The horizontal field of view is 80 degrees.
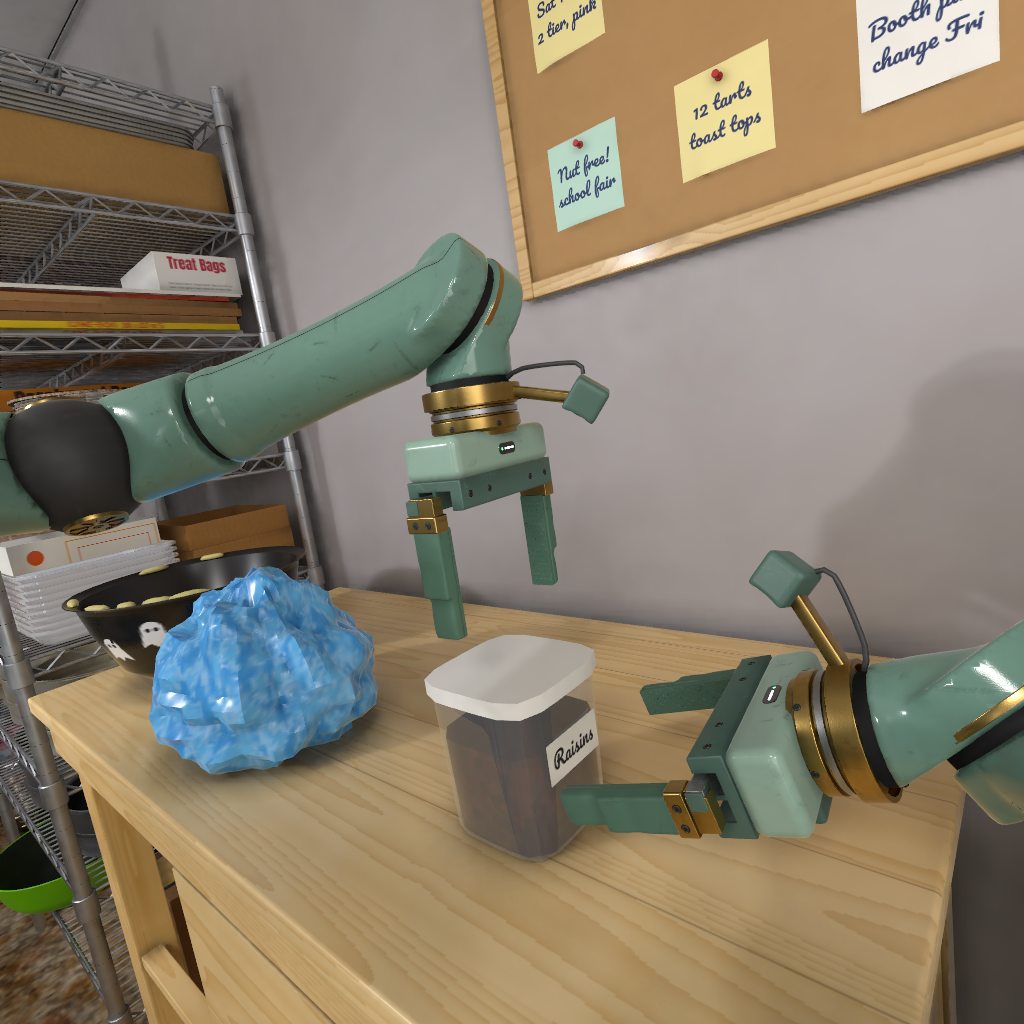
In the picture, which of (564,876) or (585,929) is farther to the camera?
(564,876)

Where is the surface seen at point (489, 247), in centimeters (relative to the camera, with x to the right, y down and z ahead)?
(-3.3, -38.6, 88.5)

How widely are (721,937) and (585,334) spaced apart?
0.67 metres

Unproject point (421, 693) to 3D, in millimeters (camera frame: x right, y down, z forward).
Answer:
(-107, 215, 719)

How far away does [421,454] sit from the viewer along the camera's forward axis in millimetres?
395

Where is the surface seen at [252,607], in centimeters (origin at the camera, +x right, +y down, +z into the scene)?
(-26.0, 9.6, 60.8)

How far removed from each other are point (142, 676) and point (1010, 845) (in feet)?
3.68

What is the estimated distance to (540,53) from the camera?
2.479ft

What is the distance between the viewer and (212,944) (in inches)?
22.93

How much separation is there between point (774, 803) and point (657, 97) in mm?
718

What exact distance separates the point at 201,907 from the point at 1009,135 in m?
0.99

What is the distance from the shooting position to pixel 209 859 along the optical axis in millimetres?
486

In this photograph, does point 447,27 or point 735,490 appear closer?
point 735,490

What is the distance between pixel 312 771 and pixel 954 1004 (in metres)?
0.72

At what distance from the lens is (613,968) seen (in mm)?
335

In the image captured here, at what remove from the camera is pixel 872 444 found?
0.62 meters

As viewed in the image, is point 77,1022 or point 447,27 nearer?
point 447,27

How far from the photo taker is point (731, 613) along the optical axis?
0.76 metres

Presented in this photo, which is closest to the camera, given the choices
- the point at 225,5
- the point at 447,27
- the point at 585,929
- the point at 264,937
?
the point at 585,929

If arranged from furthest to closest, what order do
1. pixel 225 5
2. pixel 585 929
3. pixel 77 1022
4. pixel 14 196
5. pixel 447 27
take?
pixel 77 1022, pixel 225 5, pixel 14 196, pixel 447 27, pixel 585 929

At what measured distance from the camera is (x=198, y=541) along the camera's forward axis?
1.19 m

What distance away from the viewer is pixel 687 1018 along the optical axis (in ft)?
0.99

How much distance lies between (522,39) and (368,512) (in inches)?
31.83
